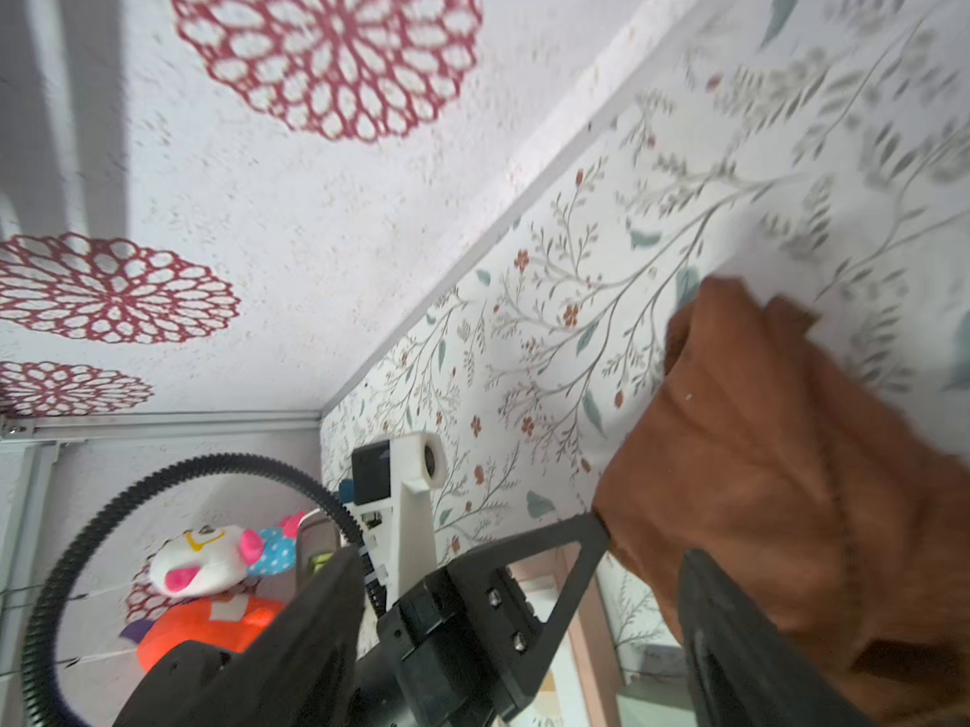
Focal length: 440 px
the brown cloth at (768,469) horizontal side vs hand ... right
the brown cloth camera distance ... 7.1 inches
